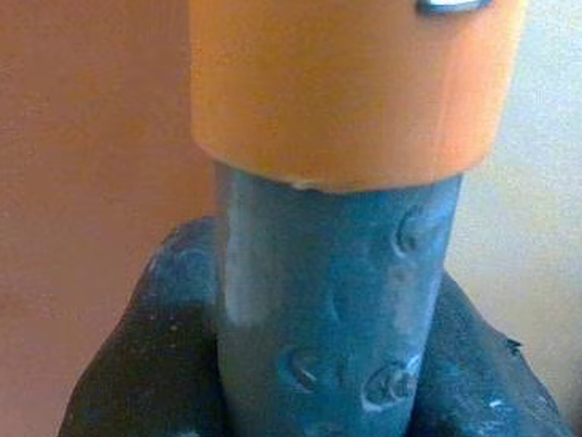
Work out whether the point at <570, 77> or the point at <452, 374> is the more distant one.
the point at <570, 77>
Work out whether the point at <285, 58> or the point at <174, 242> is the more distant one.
the point at <174, 242>
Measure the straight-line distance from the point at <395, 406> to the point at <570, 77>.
24.6 inches
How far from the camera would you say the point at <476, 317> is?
2.8 inches
